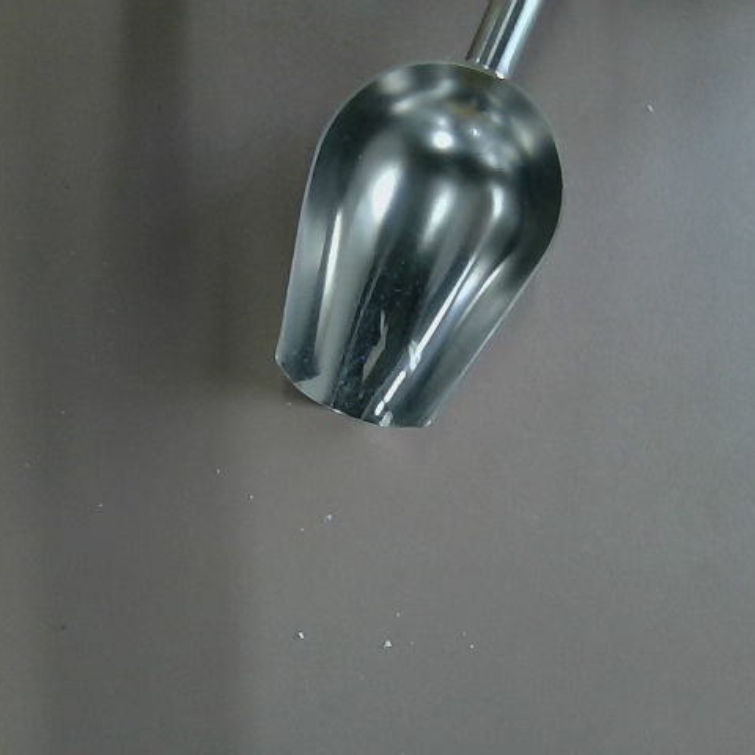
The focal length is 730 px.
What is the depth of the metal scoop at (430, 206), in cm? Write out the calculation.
Actual size ≈ 14.2 cm
Opposite edges: (387, 424), (459, 65)
Size in pixels = sqrt((459 - 387)^2 + (424 - 65)^2) = 366 px
Distance from the camera = focal length * actual size / size in pixels = 730 * 14.2 / 366 = 28.3 cm
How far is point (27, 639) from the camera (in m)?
0.325
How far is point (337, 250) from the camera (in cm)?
28.9
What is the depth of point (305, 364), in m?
0.302
